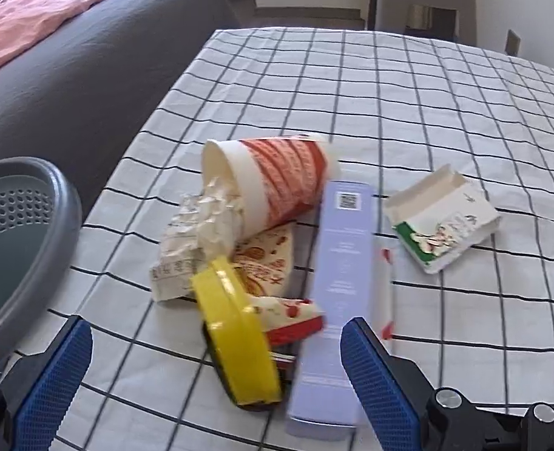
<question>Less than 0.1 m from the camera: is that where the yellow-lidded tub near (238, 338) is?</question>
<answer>no</answer>
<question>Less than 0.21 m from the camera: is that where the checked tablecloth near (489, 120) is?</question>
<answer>no</answer>
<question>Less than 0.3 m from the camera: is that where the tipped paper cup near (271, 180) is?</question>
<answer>yes</answer>
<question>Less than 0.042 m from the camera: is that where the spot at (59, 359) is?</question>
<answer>no</answer>
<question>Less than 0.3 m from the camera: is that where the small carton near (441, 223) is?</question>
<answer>yes</answer>
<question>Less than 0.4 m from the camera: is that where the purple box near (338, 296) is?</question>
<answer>yes</answer>
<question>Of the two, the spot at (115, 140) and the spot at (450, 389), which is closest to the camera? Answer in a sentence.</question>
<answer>The spot at (450, 389) sits closer.</answer>
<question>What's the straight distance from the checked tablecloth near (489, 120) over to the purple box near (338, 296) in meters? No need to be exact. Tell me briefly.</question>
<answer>Best guess: 0.32 m.</answer>
